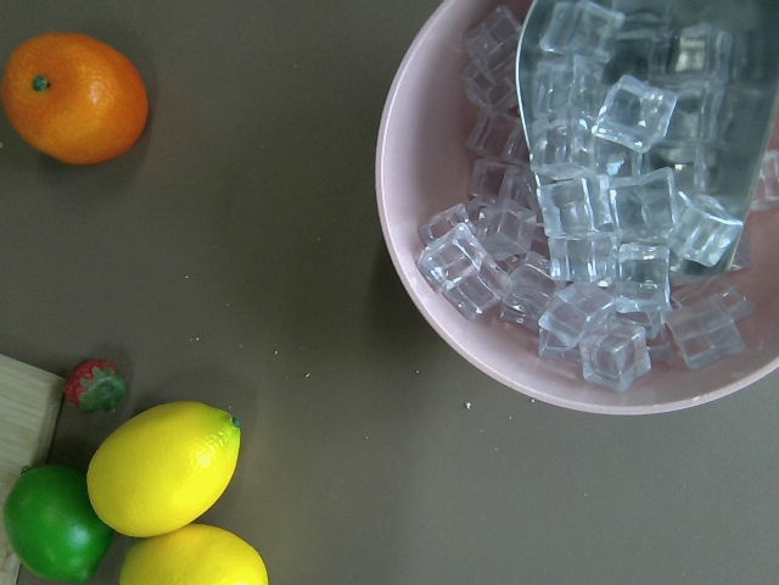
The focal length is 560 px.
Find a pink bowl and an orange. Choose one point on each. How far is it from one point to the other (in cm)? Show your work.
Pink bowl: at (422, 161), depth ≈ 27.6 cm
Orange: at (74, 98), depth ≈ 30.3 cm
Offset across the image ≈ 19.0 cm
Depth offset = 30.3 - 27.6 = 2.7 cm
Total distance = √(offset across the image² + depth offset²) = √(19.0² + 2.7²) = 19.2 cm
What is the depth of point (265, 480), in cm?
35.0
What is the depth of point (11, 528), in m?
0.319
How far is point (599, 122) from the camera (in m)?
0.235
